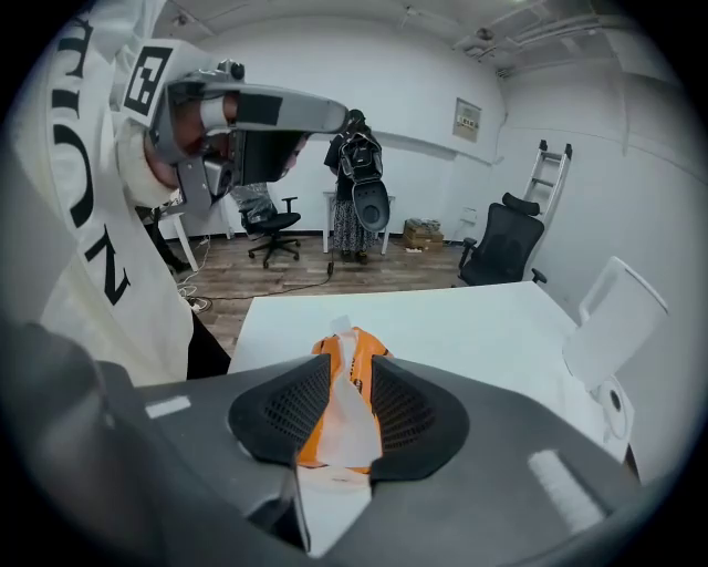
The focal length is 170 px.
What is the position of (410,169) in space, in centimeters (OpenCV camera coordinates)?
(72.9, -140.0, 189.1)

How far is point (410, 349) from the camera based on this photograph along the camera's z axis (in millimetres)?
287

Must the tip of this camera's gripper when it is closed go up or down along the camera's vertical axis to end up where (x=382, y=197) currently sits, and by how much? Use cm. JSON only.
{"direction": "up", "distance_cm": 76.6}

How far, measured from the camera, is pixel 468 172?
1.84 m

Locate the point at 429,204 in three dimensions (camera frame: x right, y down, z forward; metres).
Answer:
(1.074, -1.054, 2.166)

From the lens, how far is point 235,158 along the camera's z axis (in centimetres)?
12.7

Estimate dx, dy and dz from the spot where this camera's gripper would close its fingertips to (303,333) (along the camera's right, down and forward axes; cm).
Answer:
(-9.2, 5.5, 19.9)

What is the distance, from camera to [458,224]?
7.597 feet

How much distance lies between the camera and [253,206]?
5.680ft

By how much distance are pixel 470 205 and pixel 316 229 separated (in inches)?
93.32

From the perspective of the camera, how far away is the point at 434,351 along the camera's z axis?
282mm

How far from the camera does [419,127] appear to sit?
4.971 ft

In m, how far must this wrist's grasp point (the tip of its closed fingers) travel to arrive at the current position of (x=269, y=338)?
0.25

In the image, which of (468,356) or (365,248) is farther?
(365,248)

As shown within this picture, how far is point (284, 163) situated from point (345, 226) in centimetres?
160.0

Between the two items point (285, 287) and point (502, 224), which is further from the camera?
point (285, 287)

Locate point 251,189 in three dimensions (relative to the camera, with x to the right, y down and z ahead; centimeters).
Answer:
(-126.8, -108.2, 172.7)

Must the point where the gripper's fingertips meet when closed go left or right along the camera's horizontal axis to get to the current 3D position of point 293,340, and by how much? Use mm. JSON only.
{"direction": "left", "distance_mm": 108}

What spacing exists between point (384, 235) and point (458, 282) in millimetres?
1159

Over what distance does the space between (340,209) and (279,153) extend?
154.8 cm

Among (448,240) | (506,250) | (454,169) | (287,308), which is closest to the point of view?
(287,308)

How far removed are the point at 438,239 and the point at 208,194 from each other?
8.292ft

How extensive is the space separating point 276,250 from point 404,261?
1698mm

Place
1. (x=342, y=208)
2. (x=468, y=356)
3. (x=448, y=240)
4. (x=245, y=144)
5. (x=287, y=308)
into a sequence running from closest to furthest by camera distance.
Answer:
(x=245, y=144) → (x=468, y=356) → (x=287, y=308) → (x=342, y=208) → (x=448, y=240)

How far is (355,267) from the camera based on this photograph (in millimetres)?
1912

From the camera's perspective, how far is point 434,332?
31.4 cm

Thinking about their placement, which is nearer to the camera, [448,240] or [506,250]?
[506,250]
